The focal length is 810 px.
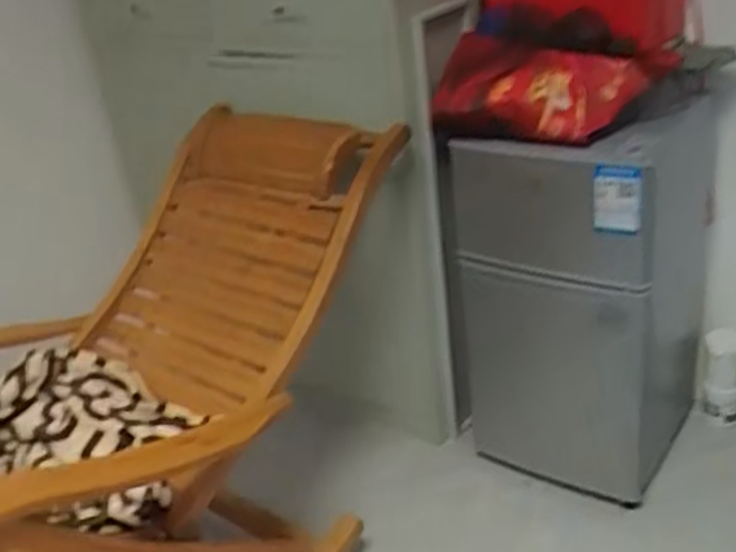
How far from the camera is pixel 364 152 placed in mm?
1105

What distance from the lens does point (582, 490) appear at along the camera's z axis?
135.5cm

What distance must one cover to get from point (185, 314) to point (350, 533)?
0.413 meters

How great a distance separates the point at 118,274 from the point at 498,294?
584 mm

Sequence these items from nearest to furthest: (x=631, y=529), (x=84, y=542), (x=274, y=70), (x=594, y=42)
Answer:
(x=84, y=542)
(x=594, y=42)
(x=274, y=70)
(x=631, y=529)

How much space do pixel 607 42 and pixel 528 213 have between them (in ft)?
0.925

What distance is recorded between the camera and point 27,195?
39.40 inches

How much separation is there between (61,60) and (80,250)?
1.803 ft

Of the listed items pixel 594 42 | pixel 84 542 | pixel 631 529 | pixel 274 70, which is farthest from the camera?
pixel 631 529

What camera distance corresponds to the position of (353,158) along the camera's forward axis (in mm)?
1120

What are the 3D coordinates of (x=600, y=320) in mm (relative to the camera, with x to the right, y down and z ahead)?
(338, 65, 1194)

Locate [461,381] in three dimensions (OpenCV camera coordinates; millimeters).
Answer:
(165, 186, 1442)

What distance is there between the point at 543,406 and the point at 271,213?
1.830ft

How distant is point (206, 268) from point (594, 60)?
0.608 metres

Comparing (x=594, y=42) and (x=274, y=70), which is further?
(x=274, y=70)

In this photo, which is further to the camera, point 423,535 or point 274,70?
point 423,535

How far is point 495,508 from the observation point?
137.3 cm

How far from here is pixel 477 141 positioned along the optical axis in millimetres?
1094

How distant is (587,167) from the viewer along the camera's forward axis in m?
1.095

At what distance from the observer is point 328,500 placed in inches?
56.27

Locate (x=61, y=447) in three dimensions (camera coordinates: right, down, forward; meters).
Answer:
(-0.404, 0.226, 1.064)

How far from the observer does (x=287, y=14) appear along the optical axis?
95.1cm

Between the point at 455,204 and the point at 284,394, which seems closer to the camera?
the point at 284,394
